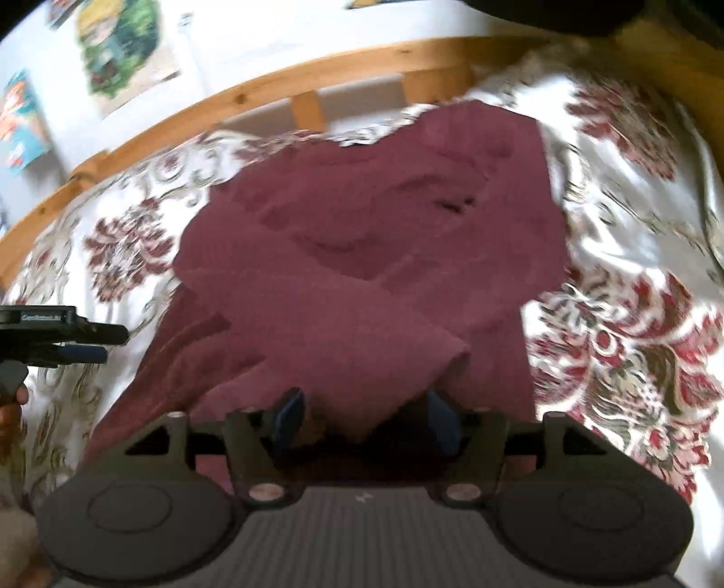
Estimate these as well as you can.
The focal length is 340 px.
Work out how far pixel 256,191 is from pixel 468,531. Give it in cm. Roughly is fine. Just the number.
=> 42
Need depth of pixel 178,334 from the camera. Give it in cm. Roughly is fine. Just the number.
=> 28
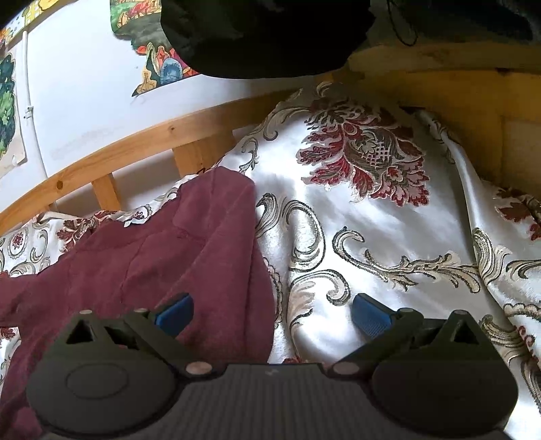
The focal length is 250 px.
Work out how far pixel 340,123 is from pixel 225,274. Give it in cm. Roughly is fine. Just the number.
=> 21
Need depth of pixel 425,244 from the camera. Give it in cm. Roughly is fine. Just the number.
=> 18
